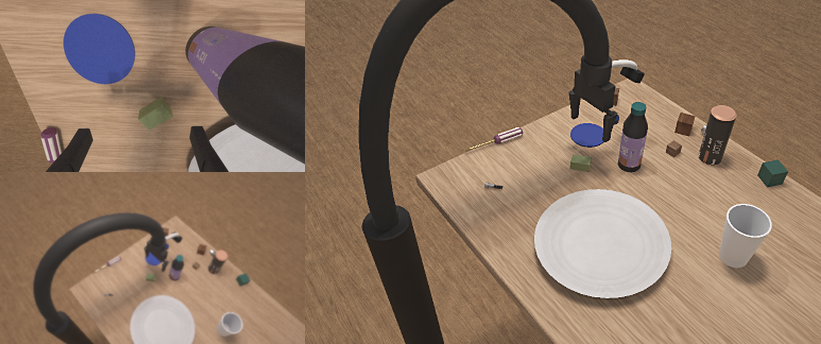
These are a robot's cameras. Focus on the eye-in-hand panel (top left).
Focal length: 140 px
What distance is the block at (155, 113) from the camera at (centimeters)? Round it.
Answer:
19
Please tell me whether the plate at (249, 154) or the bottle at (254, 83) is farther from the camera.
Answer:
plate
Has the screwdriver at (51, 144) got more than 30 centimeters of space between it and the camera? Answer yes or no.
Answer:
no
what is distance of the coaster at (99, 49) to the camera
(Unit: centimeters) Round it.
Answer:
17
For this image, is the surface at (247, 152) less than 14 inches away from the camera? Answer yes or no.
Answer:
yes
